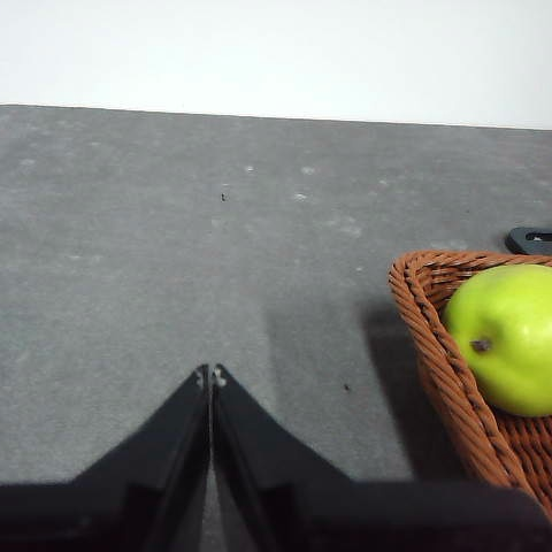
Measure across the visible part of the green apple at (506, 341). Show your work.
True span ≈ 7.0 cm
Endpoints: (506, 266), (506, 411)
Span in the image = 411 − 266 = 145 px
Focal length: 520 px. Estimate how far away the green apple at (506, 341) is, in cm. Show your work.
Distance = focal length × true span / span in the image = 520 × 7.0 / 145 = 25.1 cm
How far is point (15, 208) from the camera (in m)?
0.469
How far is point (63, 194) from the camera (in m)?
0.499
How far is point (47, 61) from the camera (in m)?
0.697
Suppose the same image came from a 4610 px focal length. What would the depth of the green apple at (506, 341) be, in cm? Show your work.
Distance = focal length × true span / span in the image = 4610 × 7.0 / 145 = 222.6 cm
